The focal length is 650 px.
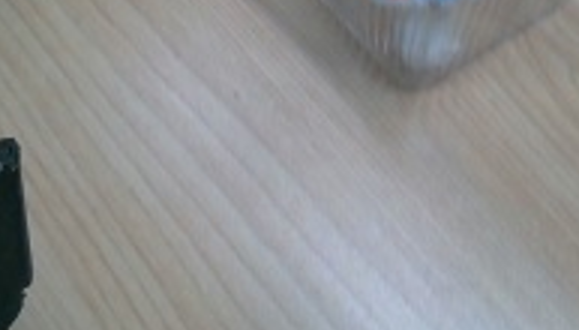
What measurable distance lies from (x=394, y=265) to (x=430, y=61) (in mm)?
68

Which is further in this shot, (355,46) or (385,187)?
(355,46)

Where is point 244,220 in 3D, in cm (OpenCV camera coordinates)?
(-1.5, 1.8, 21.3)

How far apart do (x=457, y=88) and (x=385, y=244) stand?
0.209 feet

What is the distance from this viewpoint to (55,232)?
0.214 m

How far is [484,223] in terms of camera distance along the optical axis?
209mm

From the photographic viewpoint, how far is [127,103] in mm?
233

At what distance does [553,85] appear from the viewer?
23.0cm

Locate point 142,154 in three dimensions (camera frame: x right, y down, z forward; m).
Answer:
(-0.051, -0.004, 0.224)

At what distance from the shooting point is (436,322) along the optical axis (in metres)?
0.197

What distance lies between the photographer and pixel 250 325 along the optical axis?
7.83 inches

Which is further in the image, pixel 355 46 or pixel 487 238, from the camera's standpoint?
pixel 355 46

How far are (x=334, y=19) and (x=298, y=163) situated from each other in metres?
0.061

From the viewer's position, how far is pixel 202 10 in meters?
0.250

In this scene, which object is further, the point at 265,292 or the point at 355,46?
the point at 355,46

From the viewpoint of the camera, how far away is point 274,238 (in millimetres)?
210

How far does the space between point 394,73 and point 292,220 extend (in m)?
0.064

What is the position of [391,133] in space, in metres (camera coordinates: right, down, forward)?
(0.035, -0.011, 0.224)

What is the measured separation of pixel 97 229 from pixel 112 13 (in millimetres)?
89

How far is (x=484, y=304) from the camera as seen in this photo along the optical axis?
199 millimetres

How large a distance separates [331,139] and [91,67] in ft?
0.309
